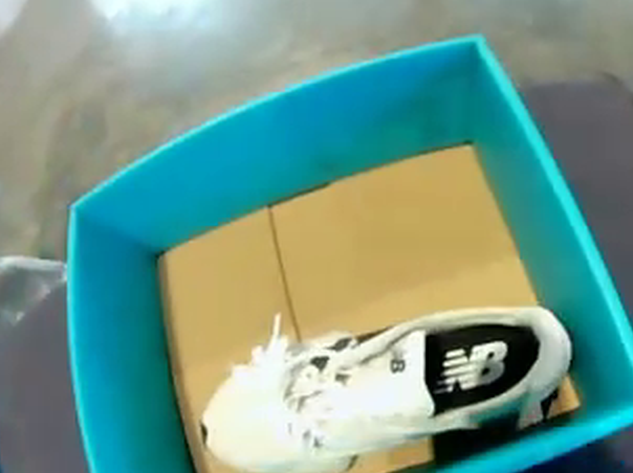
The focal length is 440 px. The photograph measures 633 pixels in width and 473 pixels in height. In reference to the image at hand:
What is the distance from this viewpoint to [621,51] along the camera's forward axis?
1.359 m

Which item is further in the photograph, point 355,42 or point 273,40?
point 273,40

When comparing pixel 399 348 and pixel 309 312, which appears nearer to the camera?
pixel 399 348

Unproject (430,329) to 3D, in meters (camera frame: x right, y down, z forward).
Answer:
(0.075, 0.062, 0.279)

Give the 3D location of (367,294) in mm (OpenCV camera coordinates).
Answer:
(46, 51, 386)

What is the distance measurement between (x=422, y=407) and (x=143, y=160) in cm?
28.9

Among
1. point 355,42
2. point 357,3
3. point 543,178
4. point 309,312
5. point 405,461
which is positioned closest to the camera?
point 543,178

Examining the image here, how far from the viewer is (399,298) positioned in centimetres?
37.6

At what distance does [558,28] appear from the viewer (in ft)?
4.835

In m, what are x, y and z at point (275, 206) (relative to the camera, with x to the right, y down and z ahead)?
(-0.043, -0.031, 0.451)

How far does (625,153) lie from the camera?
0.373 metres

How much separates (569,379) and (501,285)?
0.101 m

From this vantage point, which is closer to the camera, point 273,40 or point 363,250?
point 363,250

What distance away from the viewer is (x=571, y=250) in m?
0.239

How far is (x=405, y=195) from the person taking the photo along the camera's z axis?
16.29 inches

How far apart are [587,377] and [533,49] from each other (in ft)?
5.141

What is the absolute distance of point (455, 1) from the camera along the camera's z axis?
1.665 metres

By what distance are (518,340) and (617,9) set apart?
1.965 m

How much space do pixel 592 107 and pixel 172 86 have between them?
74.33 inches

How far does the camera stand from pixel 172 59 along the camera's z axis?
202.4cm

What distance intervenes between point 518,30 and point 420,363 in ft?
5.605

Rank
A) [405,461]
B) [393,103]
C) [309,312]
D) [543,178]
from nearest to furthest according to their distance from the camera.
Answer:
1. [543,178]
2. [405,461]
3. [393,103]
4. [309,312]

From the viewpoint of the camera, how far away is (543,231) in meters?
0.281
